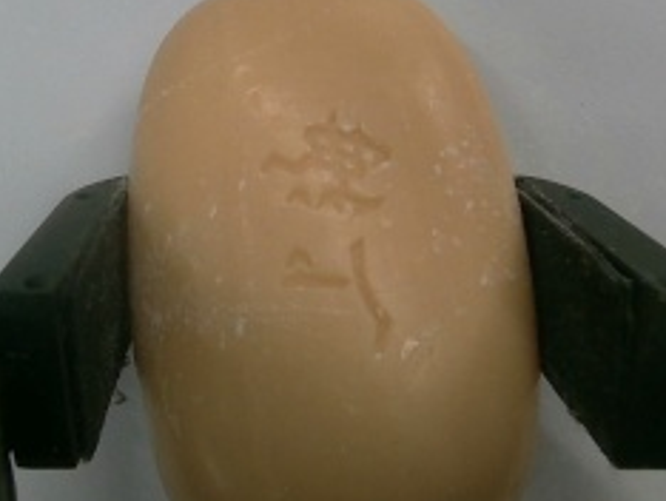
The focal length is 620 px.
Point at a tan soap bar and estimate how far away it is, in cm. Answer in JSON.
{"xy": [334, 297], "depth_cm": 7.2}
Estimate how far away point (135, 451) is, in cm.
8.6
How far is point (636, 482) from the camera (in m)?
0.09
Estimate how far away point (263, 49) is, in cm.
8.2
